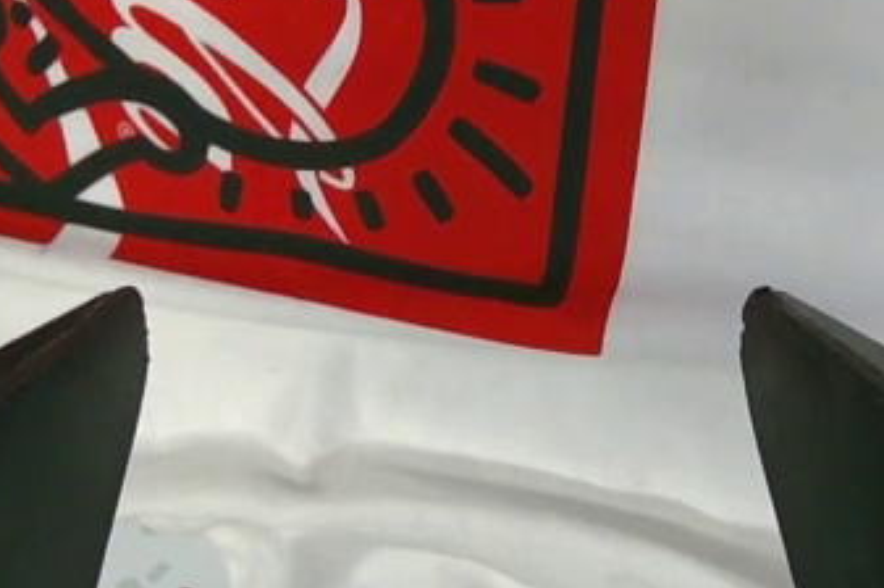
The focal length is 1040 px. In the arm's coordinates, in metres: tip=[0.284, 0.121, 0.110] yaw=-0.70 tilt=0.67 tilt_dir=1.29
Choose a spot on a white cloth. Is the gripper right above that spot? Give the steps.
White cloth: pixel (510, 565)
Going straight down, the gripper lands at: (578, 152)
Offset right in the image ≈ -0.016 m
Offset up in the image ≈ -0.119 m
Image right, in the arm's axes = (cos(yaw), sin(yaw)) = (cos(-0.70), sin(-0.70)) = (0.765, -0.644)
Image up, in the arm's axes = (-sin(yaw), cos(yaw)) = (0.644, 0.765)
Move = offset right × image right + offset up × image up = -0.016 × (0.765, -0.644) + (-0.119) × (0.644, 0.765) = (-0.089, -0.081) m
Goal = tip + move = (0.284, 0.121) + (-0.089, -0.081) = (0.195, 0.040) m
Distance to move = √((-0.089)² + (-0.081)²) = 0.120 m
Lined up (within 0.02 m)? 0.120 ≥ 0.02, so no
